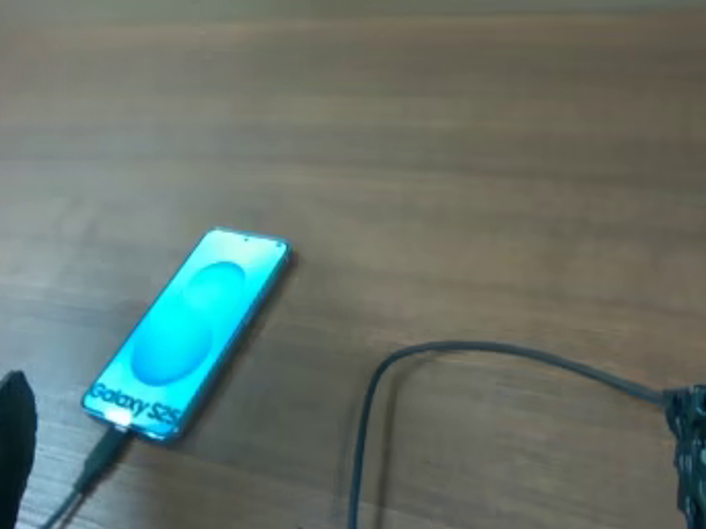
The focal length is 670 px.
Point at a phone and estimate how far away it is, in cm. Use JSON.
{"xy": [151, 385], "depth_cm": 37.7}
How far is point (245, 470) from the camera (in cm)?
33.6
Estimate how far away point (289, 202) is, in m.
0.487
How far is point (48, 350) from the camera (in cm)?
42.1
